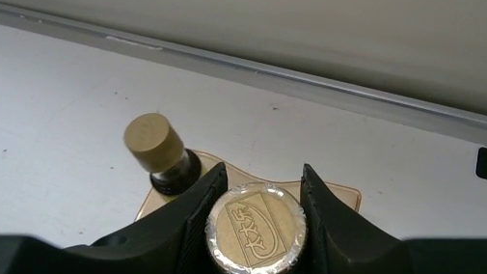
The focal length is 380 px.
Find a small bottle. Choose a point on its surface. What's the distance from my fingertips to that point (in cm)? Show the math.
Where the fingertips would meet: at (263, 173), depth: about 14.9 cm
Small bottle: at (257, 227), depth: about 10.0 cm
Forward = object depth - fingertip depth = 10.0 - 14.9 = -4.9 cm
Right of the fingertips: about 0.0 cm
Down from the fingertips: about 0.9 cm
Distance = sqrt(forward^2 + right^2 + down^2) = sqrt((-4.9)^2 + 0.0^2 + 0.9^2) = 5.0 cm
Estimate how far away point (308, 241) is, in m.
0.10
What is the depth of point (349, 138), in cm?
38.4
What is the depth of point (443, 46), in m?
0.36
